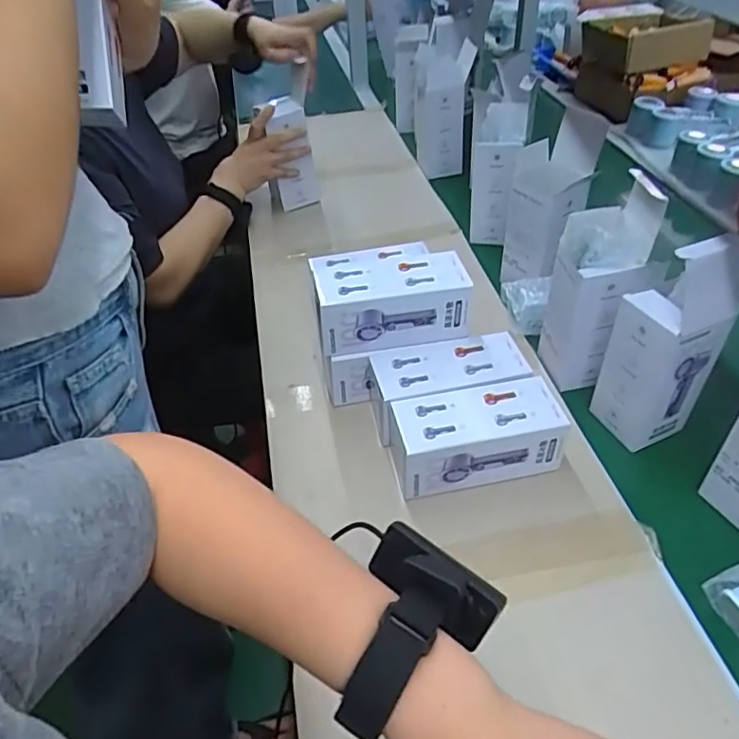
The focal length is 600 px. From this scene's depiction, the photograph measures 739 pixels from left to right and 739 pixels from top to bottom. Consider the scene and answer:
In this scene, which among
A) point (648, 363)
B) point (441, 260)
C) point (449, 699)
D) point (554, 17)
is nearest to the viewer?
point (449, 699)

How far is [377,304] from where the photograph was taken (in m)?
0.627

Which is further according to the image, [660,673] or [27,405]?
[660,673]

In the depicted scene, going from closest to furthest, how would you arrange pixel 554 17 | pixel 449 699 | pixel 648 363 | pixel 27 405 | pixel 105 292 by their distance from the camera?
pixel 449 699 < pixel 27 405 < pixel 105 292 < pixel 648 363 < pixel 554 17

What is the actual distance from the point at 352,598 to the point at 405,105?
1.285m

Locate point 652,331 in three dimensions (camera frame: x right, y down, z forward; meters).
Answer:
(0.270, -0.037, 0.575)

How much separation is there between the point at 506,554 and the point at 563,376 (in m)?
0.269

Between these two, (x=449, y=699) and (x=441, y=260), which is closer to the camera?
(x=449, y=699)

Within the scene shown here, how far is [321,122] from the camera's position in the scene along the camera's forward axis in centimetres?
142.0

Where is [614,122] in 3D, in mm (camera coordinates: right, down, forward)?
(533, -538, 1311)

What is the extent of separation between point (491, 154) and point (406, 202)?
234 millimetres

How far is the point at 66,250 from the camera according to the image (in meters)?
0.414

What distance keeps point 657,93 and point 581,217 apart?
32.87 inches

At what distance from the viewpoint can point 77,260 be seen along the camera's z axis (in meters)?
0.430

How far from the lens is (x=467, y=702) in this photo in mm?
253

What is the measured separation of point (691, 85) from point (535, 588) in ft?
4.009

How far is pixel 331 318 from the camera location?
2.056 feet

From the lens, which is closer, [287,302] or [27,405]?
[27,405]

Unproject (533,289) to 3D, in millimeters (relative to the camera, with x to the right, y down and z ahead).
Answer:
(217, -106, 793)

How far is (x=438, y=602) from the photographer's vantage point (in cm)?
28.6

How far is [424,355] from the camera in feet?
2.164

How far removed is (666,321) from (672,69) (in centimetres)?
103.5

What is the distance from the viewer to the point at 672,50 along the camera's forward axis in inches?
51.39
